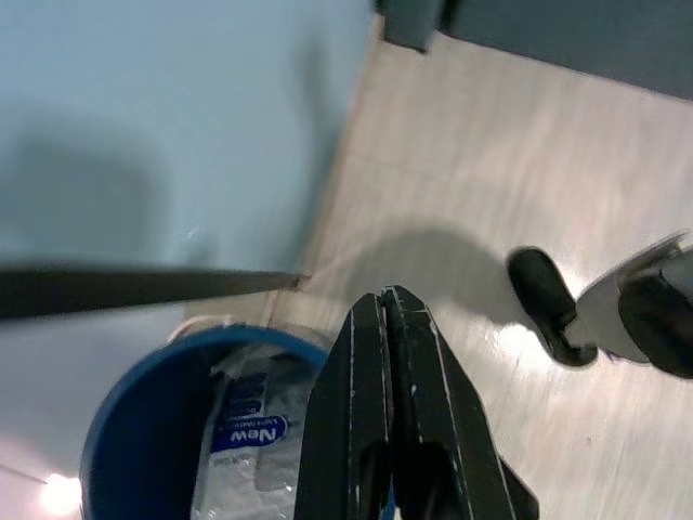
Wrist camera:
Input: What's the camera's distance to the point at (605,439)?
[a] 120 centimeters [b] 35 centimeters [c] 221 centimeters [d] 65 centimeters
Output: [d] 65 centimeters
Input: Please identify which of the point at (432,280) and the point at (644,313) is nearest the camera.
[a] the point at (644,313) [b] the point at (432,280)
Output: [a] the point at (644,313)
Input: Give the depth of the point at (611,380) relative to the camera.
[a] 66 centimeters [b] 34 centimeters
Output: [a] 66 centimeters
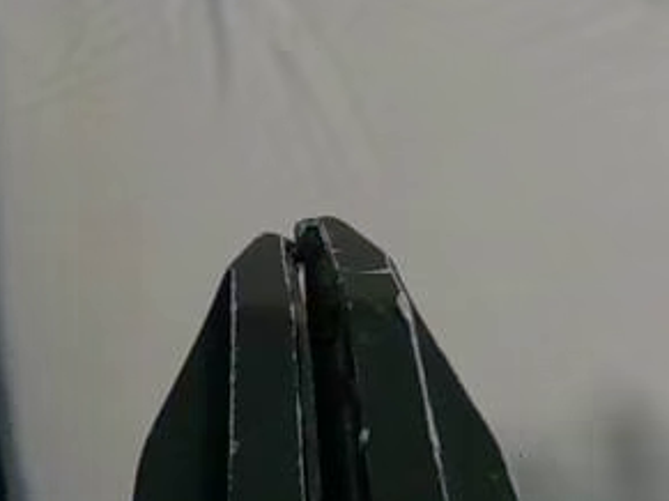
Input: What's the camera's distance to the point at (435,162)?
[a] 76 centimeters [b] 43 centimeters
Output: [b] 43 centimeters
Input: Please identify which of the point at (8,463) and the point at (474,440) is nearest the camera.
[a] the point at (8,463) [b] the point at (474,440)
Output: [b] the point at (474,440)
Input: Give the depth of the point at (573,297) relative to the camera.
[a] 68 centimeters [b] 41 centimeters
Output: [b] 41 centimeters
